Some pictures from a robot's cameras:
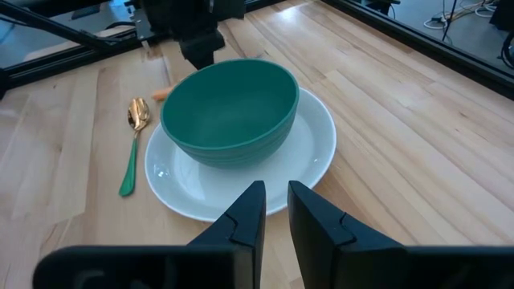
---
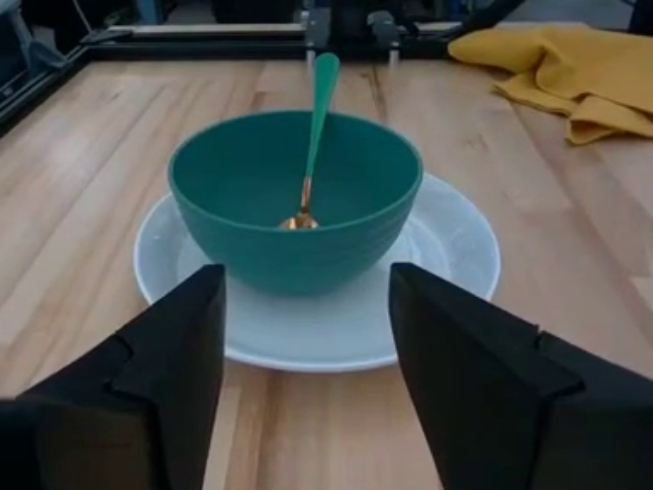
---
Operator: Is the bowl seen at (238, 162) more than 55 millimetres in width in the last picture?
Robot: yes
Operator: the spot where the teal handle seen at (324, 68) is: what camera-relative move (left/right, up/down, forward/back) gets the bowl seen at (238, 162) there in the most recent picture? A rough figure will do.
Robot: right by 60 millimetres, up by 65 millimetres, forward by 3 millimetres
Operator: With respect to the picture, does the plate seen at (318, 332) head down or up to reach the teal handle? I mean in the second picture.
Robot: up
